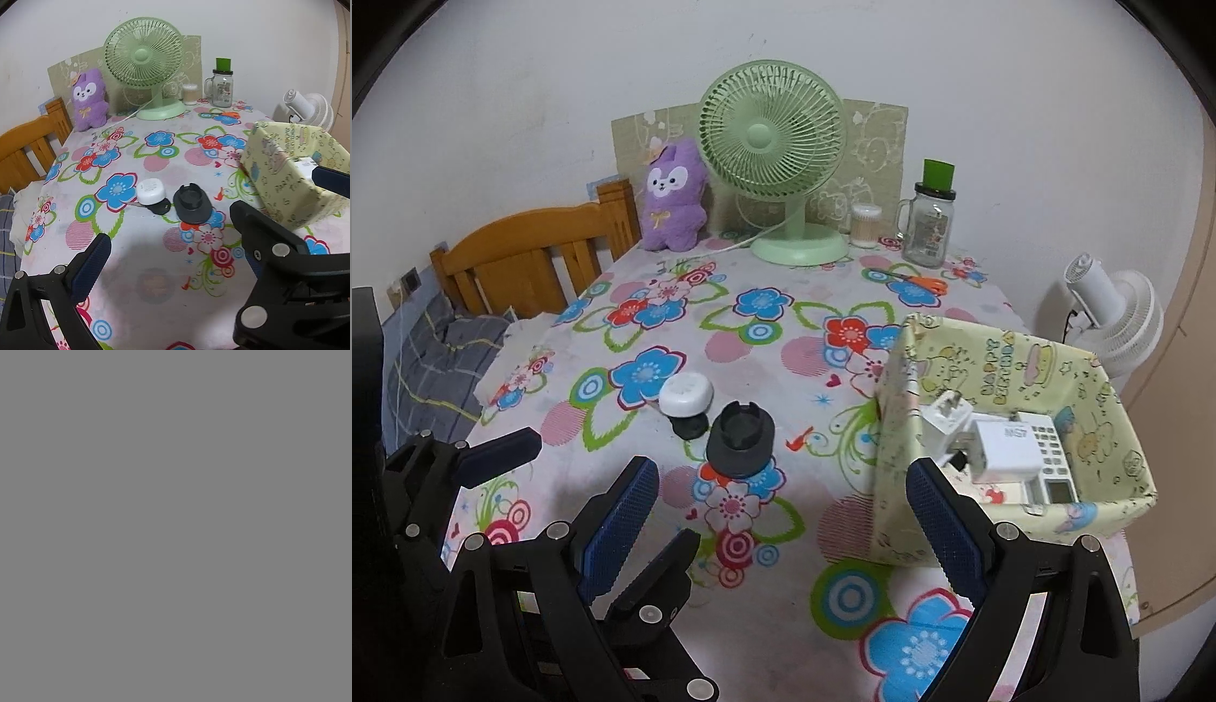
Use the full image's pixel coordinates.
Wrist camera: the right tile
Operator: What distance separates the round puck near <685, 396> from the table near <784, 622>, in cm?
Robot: roughly 19.2 cm
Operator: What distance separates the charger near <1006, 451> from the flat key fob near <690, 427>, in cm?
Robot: roughly 25.5 cm
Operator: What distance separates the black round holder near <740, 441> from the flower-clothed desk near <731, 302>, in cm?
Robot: roughly 22.7 cm
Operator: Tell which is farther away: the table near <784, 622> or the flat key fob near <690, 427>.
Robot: the flat key fob
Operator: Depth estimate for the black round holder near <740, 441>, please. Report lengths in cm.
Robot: roughly 25.8 cm
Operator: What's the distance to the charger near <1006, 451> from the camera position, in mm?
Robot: roughly 197 mm
